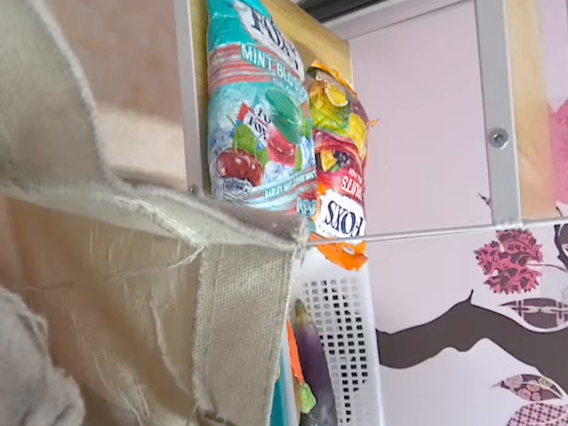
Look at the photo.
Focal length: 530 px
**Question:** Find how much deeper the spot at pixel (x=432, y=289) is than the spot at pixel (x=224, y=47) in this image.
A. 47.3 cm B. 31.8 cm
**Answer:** A

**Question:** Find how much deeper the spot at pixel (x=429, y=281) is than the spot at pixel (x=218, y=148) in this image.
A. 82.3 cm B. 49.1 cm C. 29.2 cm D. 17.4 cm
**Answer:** B

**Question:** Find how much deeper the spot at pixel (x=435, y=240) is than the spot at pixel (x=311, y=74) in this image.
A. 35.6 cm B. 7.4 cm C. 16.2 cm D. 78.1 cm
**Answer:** A

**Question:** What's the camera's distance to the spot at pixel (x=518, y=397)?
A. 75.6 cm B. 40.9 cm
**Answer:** A

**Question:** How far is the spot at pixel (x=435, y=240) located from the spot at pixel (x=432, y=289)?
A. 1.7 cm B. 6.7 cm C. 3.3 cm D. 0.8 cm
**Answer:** B

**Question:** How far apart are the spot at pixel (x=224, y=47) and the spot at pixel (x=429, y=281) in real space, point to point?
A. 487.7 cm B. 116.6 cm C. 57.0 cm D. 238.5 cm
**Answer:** C

